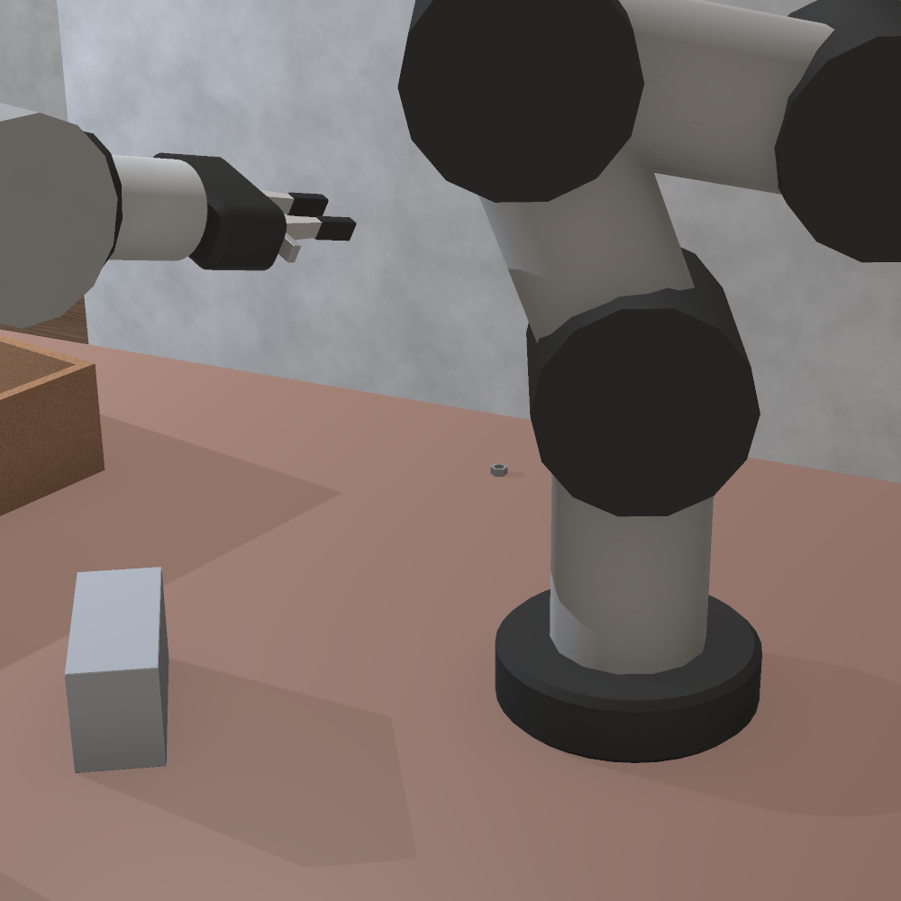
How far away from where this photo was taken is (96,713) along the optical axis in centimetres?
88.7

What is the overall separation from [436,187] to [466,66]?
34.82 inches

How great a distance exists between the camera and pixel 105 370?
1.40 m

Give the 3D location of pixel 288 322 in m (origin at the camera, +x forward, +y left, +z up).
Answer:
(1.782, 0.154, 0.123)

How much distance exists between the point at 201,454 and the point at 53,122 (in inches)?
14.79

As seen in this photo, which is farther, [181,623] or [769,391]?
[769,391]

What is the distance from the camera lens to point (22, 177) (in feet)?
2.99

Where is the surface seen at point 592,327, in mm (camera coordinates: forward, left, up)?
(822, -63, 54)

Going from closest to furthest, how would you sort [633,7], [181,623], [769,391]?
[633,7]
[181,623]
[769,391]

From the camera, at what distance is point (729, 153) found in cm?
82.7

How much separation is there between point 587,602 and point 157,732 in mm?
216

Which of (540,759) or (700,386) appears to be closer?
(700,386)

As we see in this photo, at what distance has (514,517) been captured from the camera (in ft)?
3.79

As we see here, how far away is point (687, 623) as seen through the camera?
910 mm

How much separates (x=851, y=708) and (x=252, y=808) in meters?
0.31

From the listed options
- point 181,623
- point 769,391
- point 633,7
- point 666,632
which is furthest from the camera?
point 769,391

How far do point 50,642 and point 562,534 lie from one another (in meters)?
0.30

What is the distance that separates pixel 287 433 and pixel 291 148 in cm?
50.4

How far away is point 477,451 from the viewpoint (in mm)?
1252

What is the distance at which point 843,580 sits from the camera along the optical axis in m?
1.07

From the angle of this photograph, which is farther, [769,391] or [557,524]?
[769,391]

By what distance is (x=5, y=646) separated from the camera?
3.326ft

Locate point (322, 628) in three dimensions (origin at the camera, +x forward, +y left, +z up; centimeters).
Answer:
(102.9, 7.1, -9.8)
